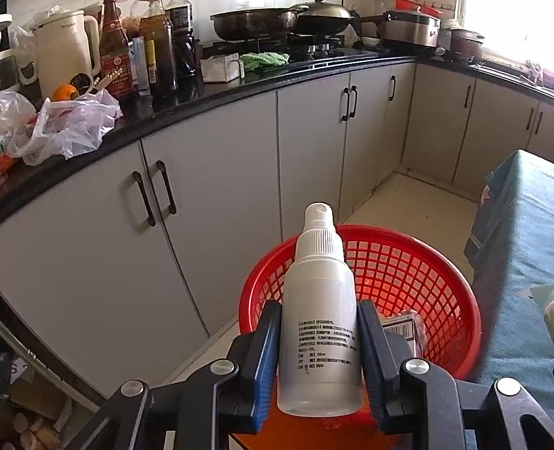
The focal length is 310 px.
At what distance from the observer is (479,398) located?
5.8cm

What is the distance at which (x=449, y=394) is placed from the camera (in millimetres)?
59

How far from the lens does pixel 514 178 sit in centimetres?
41.8

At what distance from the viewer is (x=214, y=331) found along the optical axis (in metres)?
0.958

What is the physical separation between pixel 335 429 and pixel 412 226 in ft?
4.255

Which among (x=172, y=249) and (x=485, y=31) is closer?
(x=172, y=249)

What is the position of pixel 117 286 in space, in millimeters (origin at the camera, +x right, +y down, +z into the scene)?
(-357, 133, 600)

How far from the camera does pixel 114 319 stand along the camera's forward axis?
2.019 ft

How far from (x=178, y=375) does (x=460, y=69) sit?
6.201ft

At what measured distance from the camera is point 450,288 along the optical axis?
255mm

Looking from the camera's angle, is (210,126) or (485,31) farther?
(485,31)

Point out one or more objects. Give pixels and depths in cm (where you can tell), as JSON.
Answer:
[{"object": "orange stool", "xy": [312, 445], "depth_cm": 28.4}, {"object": "kettle", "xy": [62, 44]}, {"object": "red mesh basket", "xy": [421, 277]}, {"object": "white spray bottle", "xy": [320, 322], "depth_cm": 9.9}]

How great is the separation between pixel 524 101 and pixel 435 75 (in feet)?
1.705

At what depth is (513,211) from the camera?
0.337m

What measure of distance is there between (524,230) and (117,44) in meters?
0.830

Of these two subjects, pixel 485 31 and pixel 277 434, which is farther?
pixel 485 31

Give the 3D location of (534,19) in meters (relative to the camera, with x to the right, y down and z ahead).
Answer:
(1.612, -1.394, 1.088)

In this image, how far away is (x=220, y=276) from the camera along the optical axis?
0.877 m
